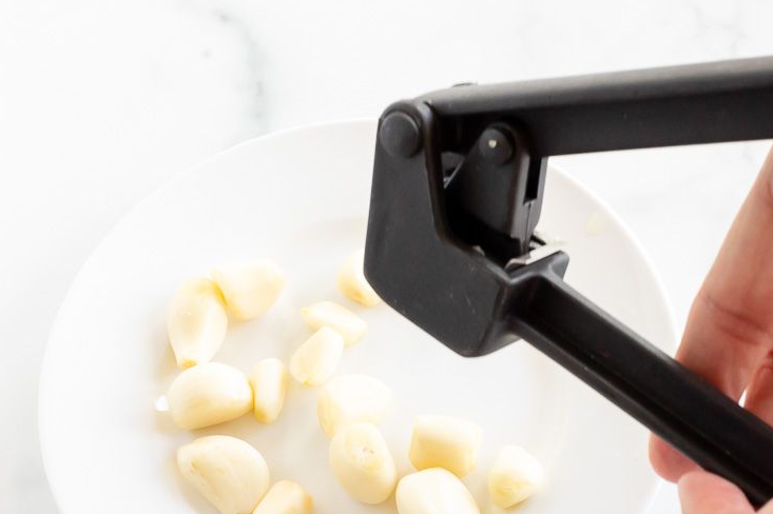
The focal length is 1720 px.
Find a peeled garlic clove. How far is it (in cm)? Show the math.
Pixel: (225, 473)
Edge pixels: (187, 442), (259, 499)
Size in the image = sqrt((259 - 187)**2 + (499 - 442)**2) = 92 px
Actual size ~ 2.6 cm
Distance from the camera = focal length * actual size / size in the image = 1720 * 2.6 / 92 = 48.6 cm
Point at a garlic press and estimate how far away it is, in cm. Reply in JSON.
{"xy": [520, 277], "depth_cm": 40.7}
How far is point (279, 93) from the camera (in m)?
0.593
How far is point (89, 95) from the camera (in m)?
0.592
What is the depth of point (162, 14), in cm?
61.1
